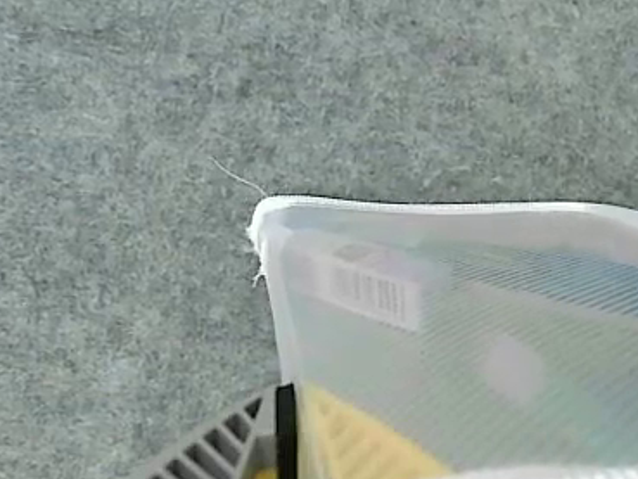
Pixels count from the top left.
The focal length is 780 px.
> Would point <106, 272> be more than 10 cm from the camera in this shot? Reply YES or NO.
YES
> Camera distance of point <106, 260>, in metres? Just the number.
0.288
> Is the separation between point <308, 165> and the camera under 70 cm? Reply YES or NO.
YES
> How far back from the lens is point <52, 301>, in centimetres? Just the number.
28.4
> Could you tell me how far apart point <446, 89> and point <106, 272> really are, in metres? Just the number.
0.145
